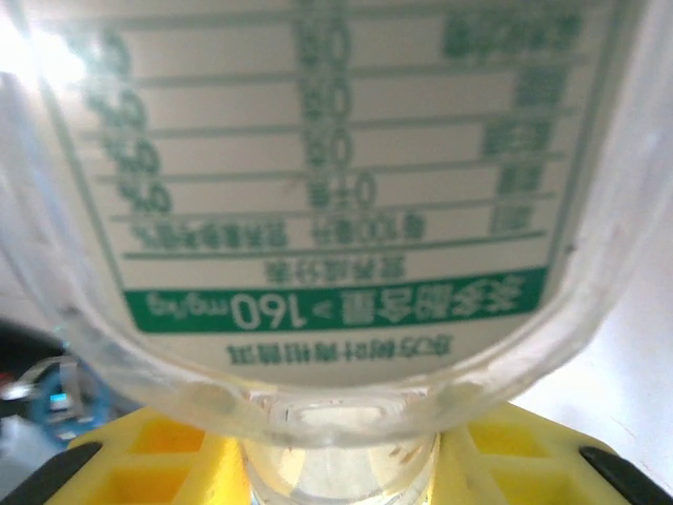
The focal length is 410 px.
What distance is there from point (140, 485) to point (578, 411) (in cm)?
21.1

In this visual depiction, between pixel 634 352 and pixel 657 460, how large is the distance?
54mm

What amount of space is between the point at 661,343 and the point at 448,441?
0.178 m

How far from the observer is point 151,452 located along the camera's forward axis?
0.220ft

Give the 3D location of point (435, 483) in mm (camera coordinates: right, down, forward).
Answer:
(18, 41, 73)

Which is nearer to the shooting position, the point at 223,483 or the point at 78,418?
the point at 223,483

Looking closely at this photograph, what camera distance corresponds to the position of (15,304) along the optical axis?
319 millimetres

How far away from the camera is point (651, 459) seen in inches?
7.72

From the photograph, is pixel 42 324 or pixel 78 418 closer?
pixel 78 418

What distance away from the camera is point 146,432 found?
0.223 ft

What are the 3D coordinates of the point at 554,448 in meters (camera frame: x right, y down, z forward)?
(0.034, 0.030, 0.063)

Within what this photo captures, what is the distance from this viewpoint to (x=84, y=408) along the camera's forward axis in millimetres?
288

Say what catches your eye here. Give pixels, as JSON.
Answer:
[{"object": "green-banded bottle", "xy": [337, 189]}]

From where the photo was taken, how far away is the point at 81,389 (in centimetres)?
29.4

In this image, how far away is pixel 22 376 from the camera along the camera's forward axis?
317 mm

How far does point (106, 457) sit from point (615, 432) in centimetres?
22.7

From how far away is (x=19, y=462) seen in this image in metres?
0.348

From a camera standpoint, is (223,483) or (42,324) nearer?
(223,483)
